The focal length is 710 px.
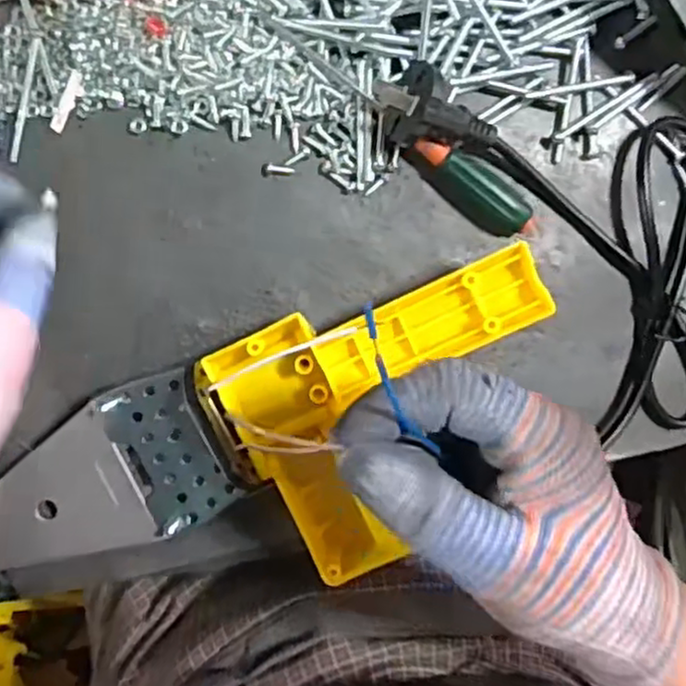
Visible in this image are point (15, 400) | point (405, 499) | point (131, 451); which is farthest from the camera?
point (131, 451)

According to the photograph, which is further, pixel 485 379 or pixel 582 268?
pixel 582 268

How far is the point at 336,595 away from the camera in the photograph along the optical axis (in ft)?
1.328

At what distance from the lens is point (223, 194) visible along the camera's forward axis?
1.053 ft

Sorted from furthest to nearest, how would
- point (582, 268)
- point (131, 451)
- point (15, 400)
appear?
point (582, 268) > point (131, 451) > point (15, 400)

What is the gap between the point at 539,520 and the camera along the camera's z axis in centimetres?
22.1

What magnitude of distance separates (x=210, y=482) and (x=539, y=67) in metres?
0.240

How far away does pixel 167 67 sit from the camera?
1.002 feet

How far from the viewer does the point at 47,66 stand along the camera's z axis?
30.4 centimetres

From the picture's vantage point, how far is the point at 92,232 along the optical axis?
322 millimetres

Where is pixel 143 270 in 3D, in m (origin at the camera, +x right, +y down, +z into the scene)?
(-0.092, -0.033, 0.324)

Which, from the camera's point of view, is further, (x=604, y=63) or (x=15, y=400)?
(x=604, y=63)

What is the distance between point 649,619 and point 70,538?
0.766 feet

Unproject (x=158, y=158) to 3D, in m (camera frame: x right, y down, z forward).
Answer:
(-0.084, -0.084, 0.318)

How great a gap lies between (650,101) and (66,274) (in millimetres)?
285

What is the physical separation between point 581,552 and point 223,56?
24.1cm

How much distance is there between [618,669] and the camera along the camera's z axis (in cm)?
23.9

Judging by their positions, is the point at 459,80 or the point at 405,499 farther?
the point at 459,80

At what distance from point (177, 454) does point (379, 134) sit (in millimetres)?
167

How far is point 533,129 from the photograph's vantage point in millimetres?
336

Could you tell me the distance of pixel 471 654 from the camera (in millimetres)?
384

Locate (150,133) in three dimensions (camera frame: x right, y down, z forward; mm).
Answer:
(-87, -95, 316)

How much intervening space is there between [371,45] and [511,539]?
0.691ft
